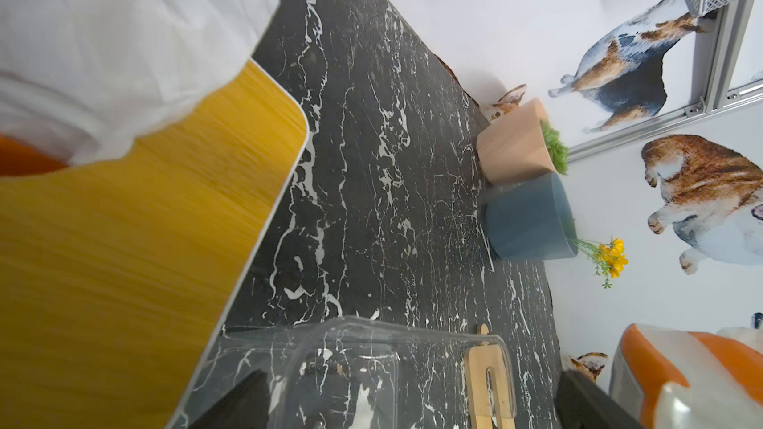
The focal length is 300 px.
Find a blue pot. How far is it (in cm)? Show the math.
Pixel: (530, 226)
Edge pixels: (516, 186), (541, 259)
Size in the image = sqrt((541 - 516)^2 + (259 - 186)^2) = 77 px
True size: about 11.9 cm
Distance = focal length * true size / size in the image = 300 * 11.9 / 77 = 46.4 cm
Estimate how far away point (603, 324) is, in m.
0.718
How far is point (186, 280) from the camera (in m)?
0.087
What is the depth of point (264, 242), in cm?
20.4
